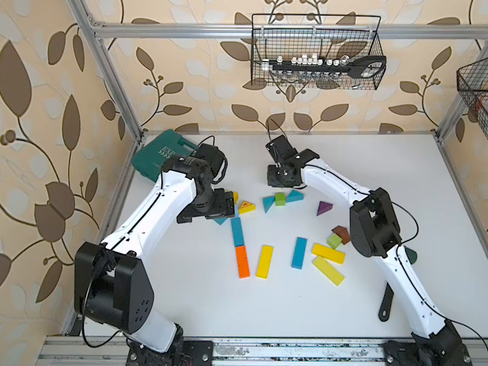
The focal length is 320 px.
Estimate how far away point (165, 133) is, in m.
1.169
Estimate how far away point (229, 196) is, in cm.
79.8
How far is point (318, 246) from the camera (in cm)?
93.9
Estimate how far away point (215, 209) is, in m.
0.750
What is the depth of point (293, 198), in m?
1.033
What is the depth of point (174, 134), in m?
1.172
